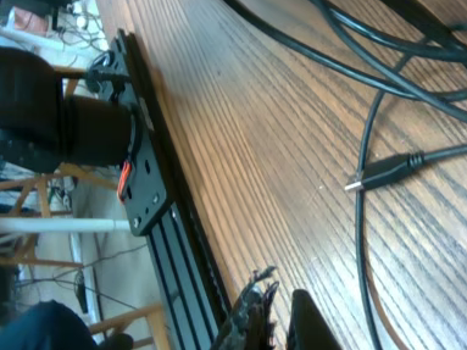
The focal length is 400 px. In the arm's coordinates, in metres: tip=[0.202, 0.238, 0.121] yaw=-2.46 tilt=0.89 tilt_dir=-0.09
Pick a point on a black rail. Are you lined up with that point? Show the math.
Black rail: at (160, 232)
Spot straight below the gripper: (465, 264)
Gap right in the image ≈ -0.258 m
Gap up in the image ≈ 0.010 m
Image right, in the arm's axes = (cos(yaw), sin(yaw)) = (cos(-2.46), sin(-2.46)) = (-0.777, -0.630)
Image up, in the arm's axes = (-sin(yaw), cos(yaw)) = (0.630, -0.777)
Move = gap right × image right + gap up × image up = -0.258 × (-0.777, -0.630) + 0.010 × (0.630, -0.777) = (0.207, 0.155) m
Target = tip + move = (0.202, 0.238) + (0.207, 0.155) = (0.409, 0.393) m
Distance to move = √(0.207² + 0.155²) = 0.259 m
Lined up (within 0.02 m)? 0.259 ≥ 0.02, so no
